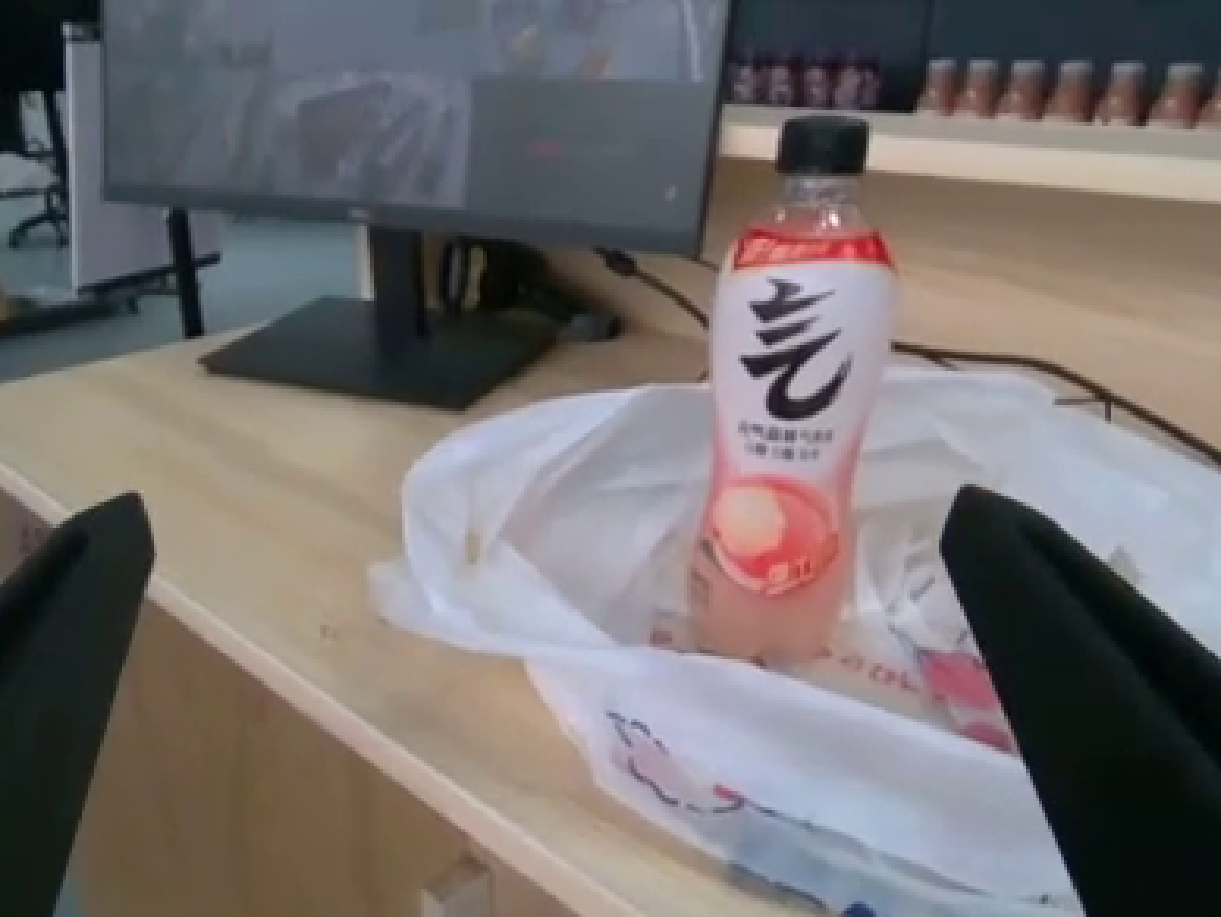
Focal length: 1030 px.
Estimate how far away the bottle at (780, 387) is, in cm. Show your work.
True span ≈ 5.8 cm
Edge pixels: (711, 379), (873, 399)
Span in the image = √((873 - 711)² + (399 - 379)²) = 163 px
Distance from the camera = focal length × true span / span in the image = 1030 × 5.8 / 163 = 36.7 cm
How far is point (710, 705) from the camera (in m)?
0.33
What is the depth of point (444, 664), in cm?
43.5
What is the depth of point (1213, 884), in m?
0.08
